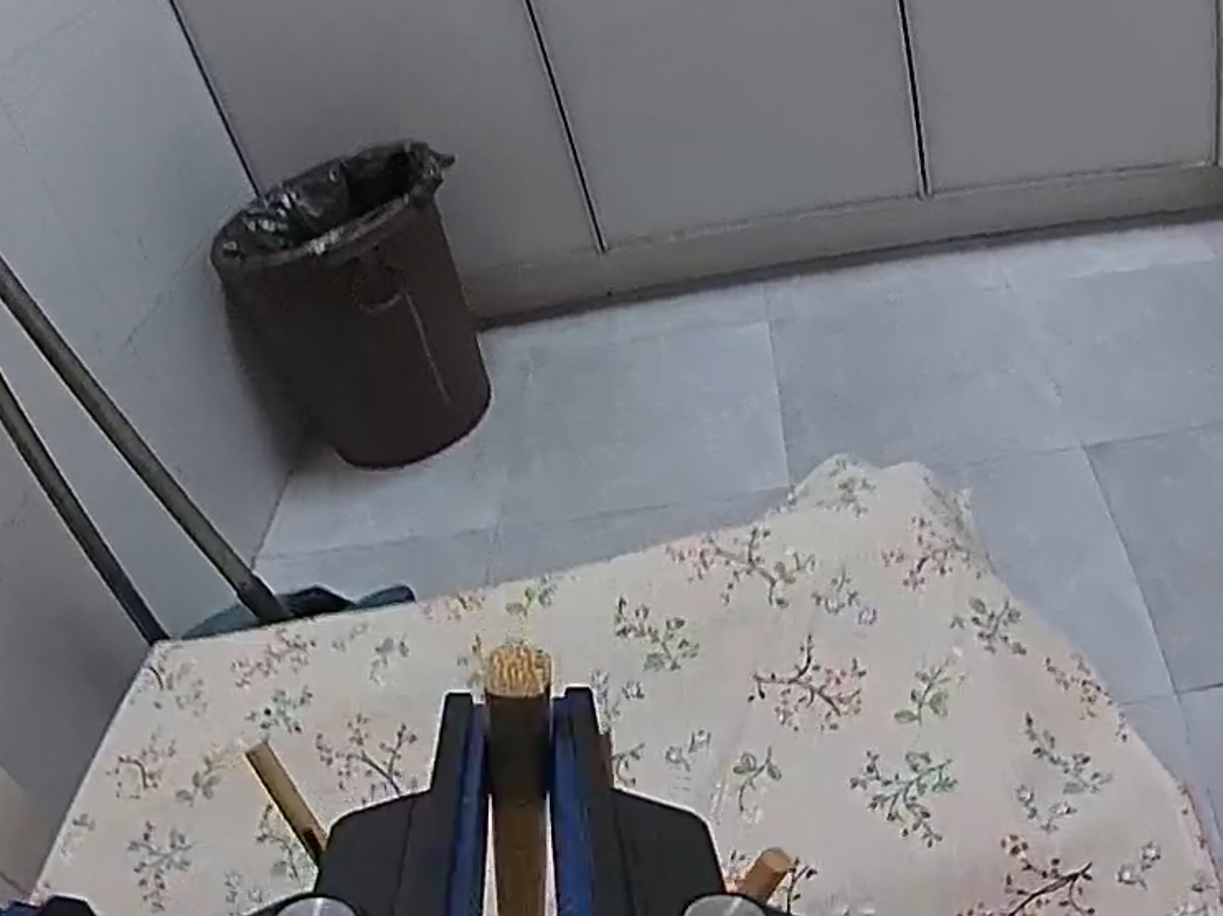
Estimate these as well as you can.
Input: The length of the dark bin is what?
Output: 0.364 meters or so.
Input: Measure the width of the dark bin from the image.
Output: I'd estimate 0.237 meters.
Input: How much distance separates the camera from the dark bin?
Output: I'd say 0.989 meters.
